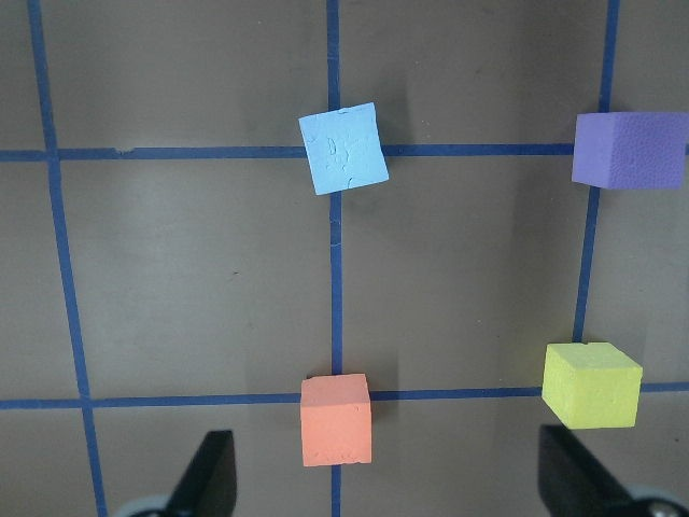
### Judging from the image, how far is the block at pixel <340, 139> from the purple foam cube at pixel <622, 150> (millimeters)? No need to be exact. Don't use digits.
Two hundred twenty-two millimetres

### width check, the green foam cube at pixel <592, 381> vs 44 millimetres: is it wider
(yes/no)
Yes

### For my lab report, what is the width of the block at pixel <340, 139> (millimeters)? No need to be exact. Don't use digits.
Fifty-five millimetres

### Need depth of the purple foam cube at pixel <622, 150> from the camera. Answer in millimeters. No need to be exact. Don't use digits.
Three hundred ninety-one millimetres

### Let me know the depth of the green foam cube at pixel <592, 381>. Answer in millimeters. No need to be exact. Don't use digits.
Four hundred thirty-nine millimetres

